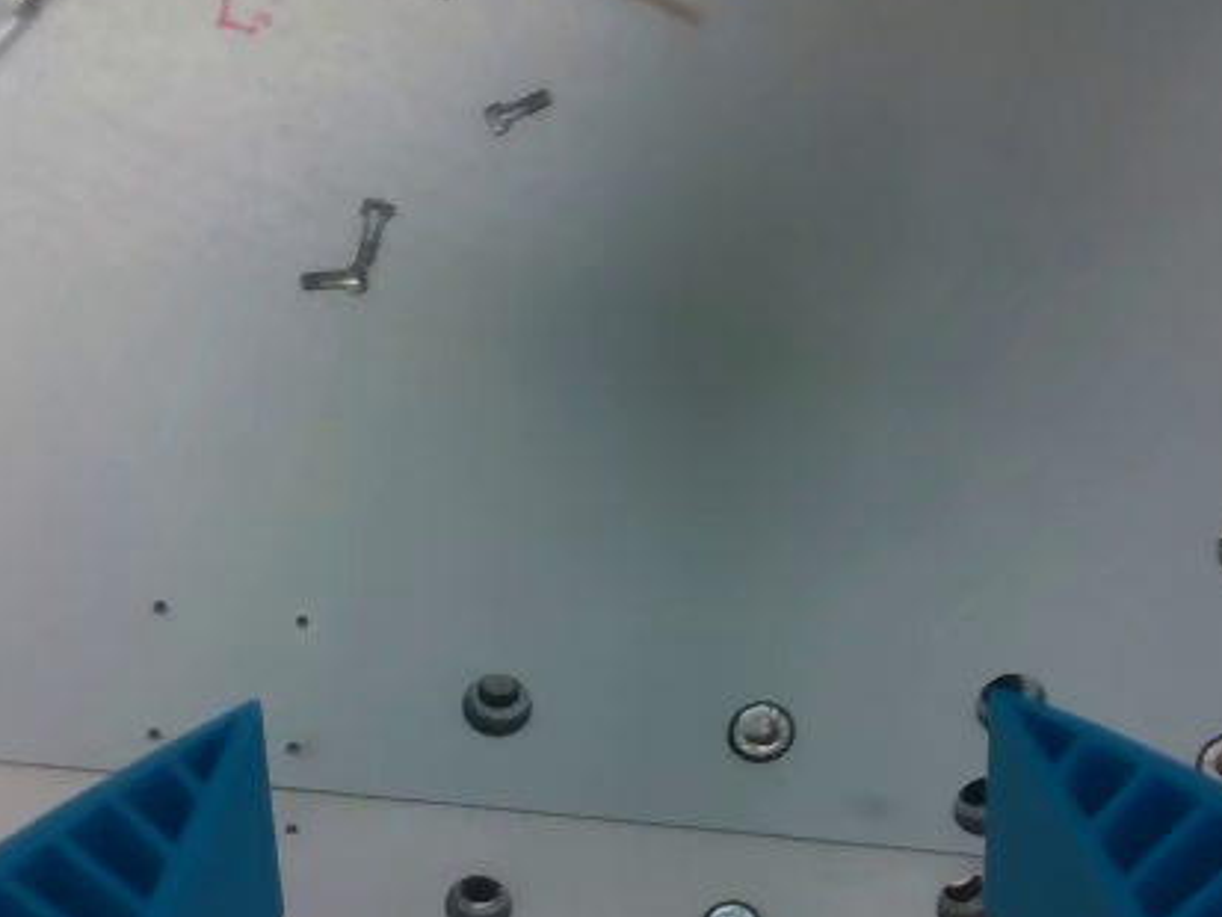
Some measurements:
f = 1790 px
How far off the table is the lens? It's 0.424 metres up.
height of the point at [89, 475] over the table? It's 0.000 metres up.
